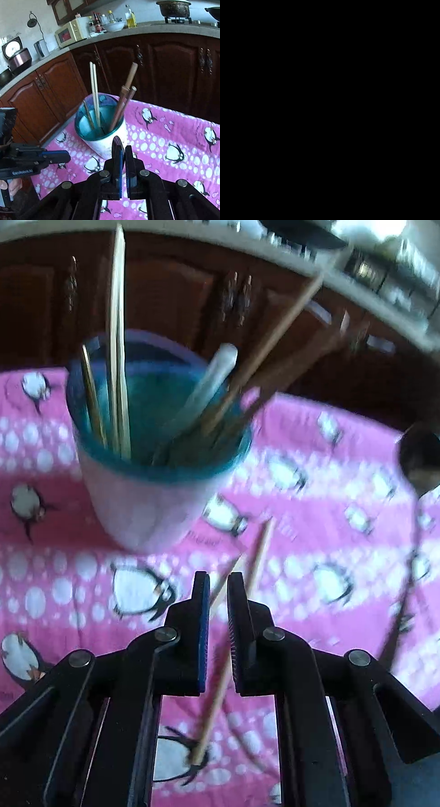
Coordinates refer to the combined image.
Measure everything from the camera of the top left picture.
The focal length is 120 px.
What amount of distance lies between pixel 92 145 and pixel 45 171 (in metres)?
0.237

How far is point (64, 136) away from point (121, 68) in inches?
26.83

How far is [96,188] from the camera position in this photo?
61 mm

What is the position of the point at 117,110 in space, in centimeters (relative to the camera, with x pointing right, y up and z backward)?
(1.3, 0.0, -20.2)

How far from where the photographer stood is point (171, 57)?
1.946 feet

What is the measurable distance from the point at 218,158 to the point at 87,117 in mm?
361

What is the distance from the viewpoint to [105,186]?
69mm

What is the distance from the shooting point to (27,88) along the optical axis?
2.971 feet

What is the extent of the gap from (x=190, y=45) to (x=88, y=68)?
930mm

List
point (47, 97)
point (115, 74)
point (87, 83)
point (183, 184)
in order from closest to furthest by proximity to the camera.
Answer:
1. point (183, 184)
2. point (115, 74)
3. point (47, 97)
4. point (87, 83)

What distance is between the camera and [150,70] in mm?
756

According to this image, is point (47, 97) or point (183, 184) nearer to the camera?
point (183, 184)

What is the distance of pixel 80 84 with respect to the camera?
53.11 inches

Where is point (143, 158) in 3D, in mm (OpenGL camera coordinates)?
(84, -125, -283)

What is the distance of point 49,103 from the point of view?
1.113m

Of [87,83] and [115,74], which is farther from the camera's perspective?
[87,83]

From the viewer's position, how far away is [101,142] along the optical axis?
0.243m
